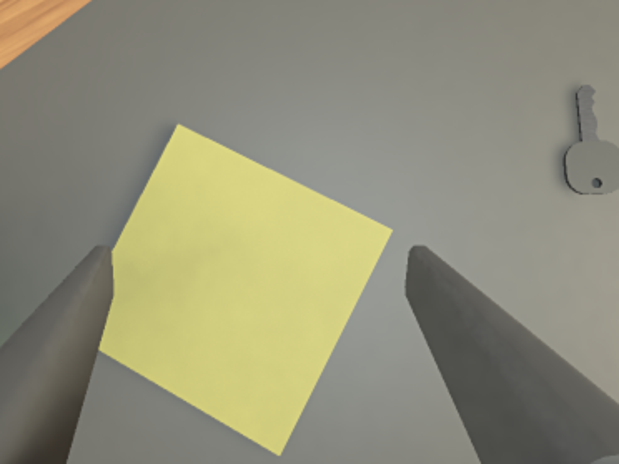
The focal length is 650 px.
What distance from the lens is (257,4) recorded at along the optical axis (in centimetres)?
28.1

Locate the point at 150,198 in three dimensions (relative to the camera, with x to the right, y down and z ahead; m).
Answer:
(-0.069, -0.015, 0.273)

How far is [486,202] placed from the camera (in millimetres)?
273

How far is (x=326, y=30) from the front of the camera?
10.99 inches

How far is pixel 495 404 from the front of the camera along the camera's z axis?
131mm

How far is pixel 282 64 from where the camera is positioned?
280 mm

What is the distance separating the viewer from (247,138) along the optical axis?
279mm

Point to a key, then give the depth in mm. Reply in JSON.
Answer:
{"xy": [591, 153], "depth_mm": 268}

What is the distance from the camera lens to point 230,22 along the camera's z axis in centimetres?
28.2

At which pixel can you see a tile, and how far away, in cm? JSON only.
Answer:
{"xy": [235, 285], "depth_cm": 27.0}

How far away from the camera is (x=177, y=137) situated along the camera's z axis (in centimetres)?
27.3

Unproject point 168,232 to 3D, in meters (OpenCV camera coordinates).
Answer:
(-0.060, 0.000, 0.272)
